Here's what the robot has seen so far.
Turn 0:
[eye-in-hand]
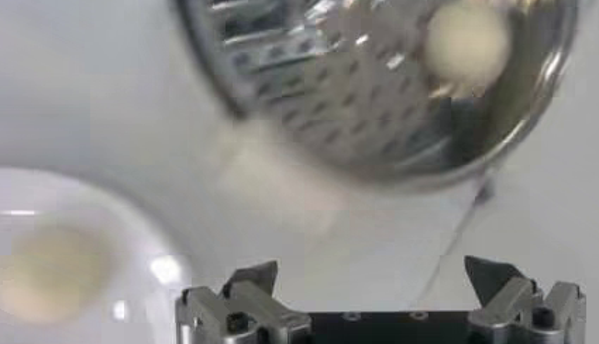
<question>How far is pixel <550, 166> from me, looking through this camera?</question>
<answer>~55.9 cm</answer>
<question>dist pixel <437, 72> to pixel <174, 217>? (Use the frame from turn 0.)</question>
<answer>~27.5 cm</answer>
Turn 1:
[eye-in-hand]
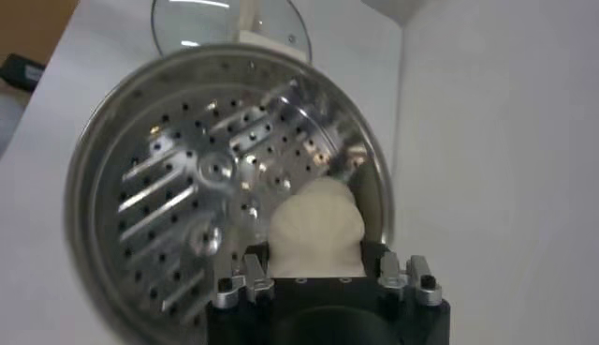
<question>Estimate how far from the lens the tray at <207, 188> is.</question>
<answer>~32.5 cm</answer>
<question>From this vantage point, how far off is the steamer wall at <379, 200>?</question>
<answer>~33.0 cm</answer>
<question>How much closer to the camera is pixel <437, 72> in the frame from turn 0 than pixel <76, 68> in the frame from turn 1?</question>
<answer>6.2 cm</answer>
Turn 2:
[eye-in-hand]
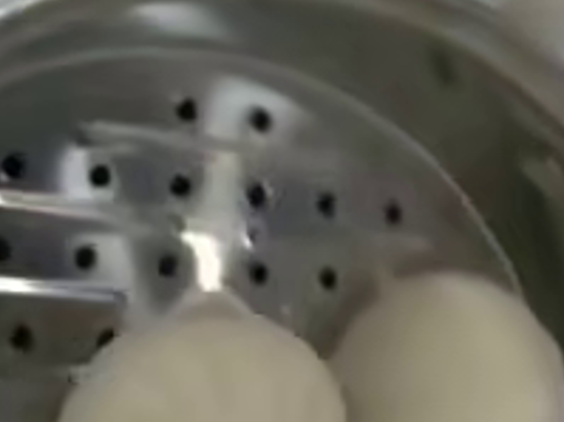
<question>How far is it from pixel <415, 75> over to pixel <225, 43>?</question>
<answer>~5.4 cm</answer>
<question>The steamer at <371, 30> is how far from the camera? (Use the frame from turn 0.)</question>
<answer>~35.4 cm</answer>
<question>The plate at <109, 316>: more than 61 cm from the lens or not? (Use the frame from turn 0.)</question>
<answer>no</answer>
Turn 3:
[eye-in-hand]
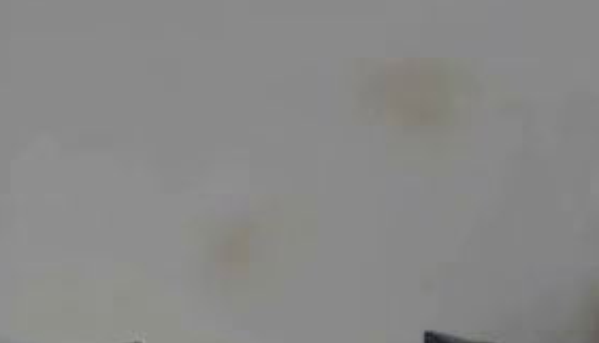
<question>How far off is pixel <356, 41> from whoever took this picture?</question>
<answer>~69.6 cm</answer>
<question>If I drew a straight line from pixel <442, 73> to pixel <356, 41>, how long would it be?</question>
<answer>~9.1 cm</answer>
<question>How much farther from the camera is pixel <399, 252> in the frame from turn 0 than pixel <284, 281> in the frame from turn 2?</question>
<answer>25.9 cm</answer>
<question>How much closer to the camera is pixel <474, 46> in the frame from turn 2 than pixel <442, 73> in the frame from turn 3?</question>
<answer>47.0 cm</answer>
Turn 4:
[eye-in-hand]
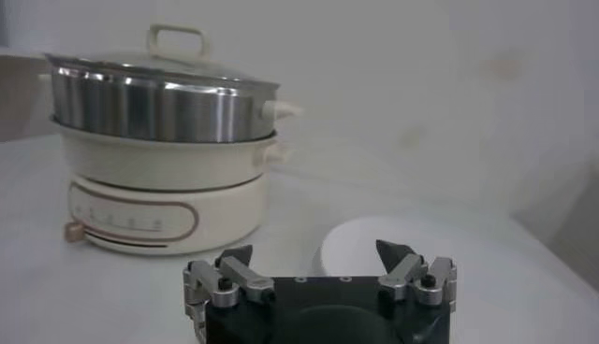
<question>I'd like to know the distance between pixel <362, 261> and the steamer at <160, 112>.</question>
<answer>~30.7 cm</answer>
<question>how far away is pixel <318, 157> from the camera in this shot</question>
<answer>~74.4 cm</answer>
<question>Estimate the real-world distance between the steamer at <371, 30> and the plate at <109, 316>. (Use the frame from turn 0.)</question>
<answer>~33.8 cm</answer>
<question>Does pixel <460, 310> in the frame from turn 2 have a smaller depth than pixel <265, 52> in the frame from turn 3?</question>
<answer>yes</answer>
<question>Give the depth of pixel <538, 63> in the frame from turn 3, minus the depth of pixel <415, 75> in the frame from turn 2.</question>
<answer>44.9 cm</answer>
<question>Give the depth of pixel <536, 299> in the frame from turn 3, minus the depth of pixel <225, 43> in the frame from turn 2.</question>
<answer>46.8 cm</answer>
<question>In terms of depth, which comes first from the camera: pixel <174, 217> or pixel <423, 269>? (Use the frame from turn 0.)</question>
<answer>pixel <174, 217></answer>
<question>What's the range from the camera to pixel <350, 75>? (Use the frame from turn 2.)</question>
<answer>~28.1 cm</answer>
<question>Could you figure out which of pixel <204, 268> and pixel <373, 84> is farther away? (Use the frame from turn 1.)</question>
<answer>pixel <373, 84></answer>
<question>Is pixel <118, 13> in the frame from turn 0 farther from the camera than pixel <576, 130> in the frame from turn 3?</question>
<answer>no</answer>
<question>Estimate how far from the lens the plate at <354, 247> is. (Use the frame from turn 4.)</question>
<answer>~44.2 cm</answer>
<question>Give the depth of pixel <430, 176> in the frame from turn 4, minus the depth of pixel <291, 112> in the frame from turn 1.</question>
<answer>31.9 cm</answer>
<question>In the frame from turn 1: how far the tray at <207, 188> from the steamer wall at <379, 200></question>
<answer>~18.2 cm</answer>
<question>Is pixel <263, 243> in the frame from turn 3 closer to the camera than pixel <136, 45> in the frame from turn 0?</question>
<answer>no</answer>
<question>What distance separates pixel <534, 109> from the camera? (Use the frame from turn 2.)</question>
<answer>~25.8 cm</answer>
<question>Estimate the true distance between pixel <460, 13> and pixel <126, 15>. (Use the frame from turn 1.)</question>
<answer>~62.7 cm</answer>
